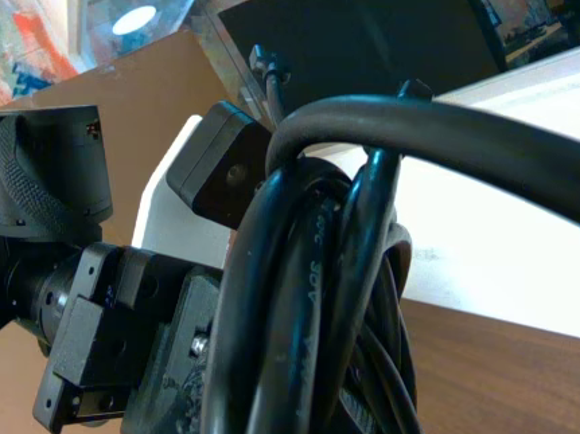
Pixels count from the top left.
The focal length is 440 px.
**Of the two, the point at 18,231 and the point at 245,104, which one is farther back?**
the point at 245,104

**Of the two, the point at 404,34 and the point at 47,77, which one is farther back?**
the point at 47,77

**Of the two, the point at 440,294 and the point at 533,237, which one is farther back?**
the point at 440,294

**Tell me the distance from the camera to the point at 555,417. [mm]**
~564 mm

**Measure how far the point at 18,231 and the point at 47,77 are from each other. [mm]**
~2516 mm

